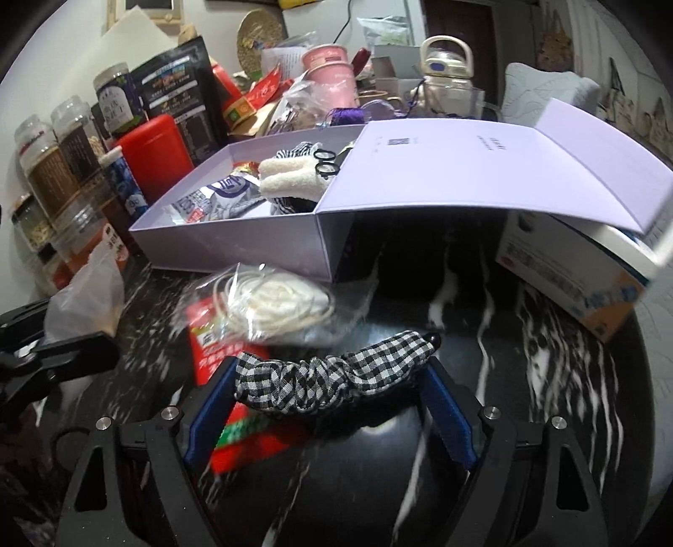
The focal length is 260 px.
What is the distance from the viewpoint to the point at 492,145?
0.537ft

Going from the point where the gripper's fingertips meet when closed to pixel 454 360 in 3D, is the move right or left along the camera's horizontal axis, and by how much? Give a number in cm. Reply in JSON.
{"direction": "right", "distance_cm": 7.1}

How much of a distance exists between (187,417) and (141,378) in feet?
0.462

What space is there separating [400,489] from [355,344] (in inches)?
3.51

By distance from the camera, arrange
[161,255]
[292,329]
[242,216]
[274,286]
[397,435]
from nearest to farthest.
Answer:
[397,435]
[292,329]
[274,286]
[161,255]
[242,216]

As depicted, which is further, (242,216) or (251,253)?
(242,216)

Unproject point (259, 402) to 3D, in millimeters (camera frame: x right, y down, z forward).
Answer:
(-28, 45, 92)

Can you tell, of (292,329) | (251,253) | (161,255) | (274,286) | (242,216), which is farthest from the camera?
(242,216)

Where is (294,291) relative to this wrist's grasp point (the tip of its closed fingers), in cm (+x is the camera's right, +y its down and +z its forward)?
(-2.4, -3.4, 2.9)

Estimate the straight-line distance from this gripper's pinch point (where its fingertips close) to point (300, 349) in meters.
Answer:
0.035

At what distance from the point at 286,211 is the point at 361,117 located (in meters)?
0.190

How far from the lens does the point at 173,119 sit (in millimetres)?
252

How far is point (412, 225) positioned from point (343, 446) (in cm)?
18.6

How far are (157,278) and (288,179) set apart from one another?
0.183 m

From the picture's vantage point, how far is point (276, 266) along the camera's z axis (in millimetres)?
190

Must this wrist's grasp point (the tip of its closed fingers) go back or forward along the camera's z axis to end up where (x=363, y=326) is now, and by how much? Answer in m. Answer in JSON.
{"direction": "forward", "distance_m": 0.032}

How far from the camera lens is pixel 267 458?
114 mm

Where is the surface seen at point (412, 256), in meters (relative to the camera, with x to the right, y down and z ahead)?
(0.063, -0.024, 0.195)

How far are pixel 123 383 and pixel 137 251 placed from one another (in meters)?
0.211

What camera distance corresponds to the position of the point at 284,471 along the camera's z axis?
0.109 m

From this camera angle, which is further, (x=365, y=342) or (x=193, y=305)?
(x=193, y=305)

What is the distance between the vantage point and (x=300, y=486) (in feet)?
0.335

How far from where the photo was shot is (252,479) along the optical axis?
0.106 m

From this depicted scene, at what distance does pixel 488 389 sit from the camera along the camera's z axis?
11.7cm

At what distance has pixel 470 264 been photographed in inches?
7.07

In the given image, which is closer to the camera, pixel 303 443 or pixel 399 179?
pixel 303 443

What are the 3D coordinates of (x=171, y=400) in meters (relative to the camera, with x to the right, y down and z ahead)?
(-0.112, 0.079, 0.143)
